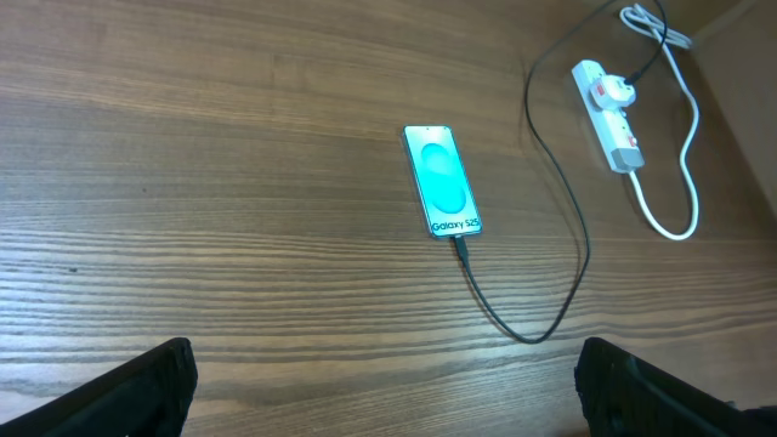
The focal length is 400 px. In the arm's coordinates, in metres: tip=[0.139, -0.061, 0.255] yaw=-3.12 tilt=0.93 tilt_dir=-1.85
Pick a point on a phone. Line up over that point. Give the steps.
Phone: at (438, 169)
Going straight down, the gripper lands at: (266, 380)
Error right in the picture ~ 0.171 m
Error up in the picture ~ 0.239 m
Picture right, in the arm's axes = (cos(yaw), sin(yaw)) = (cos(-3.12), sin(-3.12)) = (-1.000, -0.022)
Picture up, in the arm's axes = (-sin(yaw), cos(yaw)) = (0.022, -1.000)
Move = error right * picture right + error up * picture up = 0.171 * (-1.000, -0.022) + 0.239 * (0.022, -1.000) = (-0.166, -0.243) m
Target = tip + move = (0.139, -0.061) + (-0.166, -0.243) = (-0.027, -0.304) m
Length of the move = sqrt((-0.166)**2 + (-0.243)**2) = 0.294 m
Lined up to begin with (within 0.02 m)? 0.294 >= 0.02, so no
